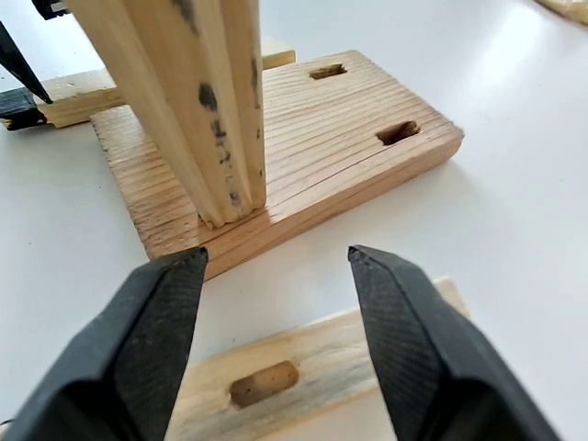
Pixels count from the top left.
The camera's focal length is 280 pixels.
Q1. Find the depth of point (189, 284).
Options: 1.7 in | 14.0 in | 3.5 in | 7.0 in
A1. 3.5 in

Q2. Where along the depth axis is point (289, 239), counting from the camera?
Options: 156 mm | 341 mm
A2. 156 mm

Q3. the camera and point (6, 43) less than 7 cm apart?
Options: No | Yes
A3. No

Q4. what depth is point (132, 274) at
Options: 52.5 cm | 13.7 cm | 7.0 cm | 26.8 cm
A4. 7.0 cm

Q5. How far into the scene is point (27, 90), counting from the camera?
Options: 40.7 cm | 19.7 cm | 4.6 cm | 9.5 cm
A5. 19.7 cm

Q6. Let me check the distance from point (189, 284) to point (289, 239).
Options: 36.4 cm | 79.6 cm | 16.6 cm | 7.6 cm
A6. 7.6 cm

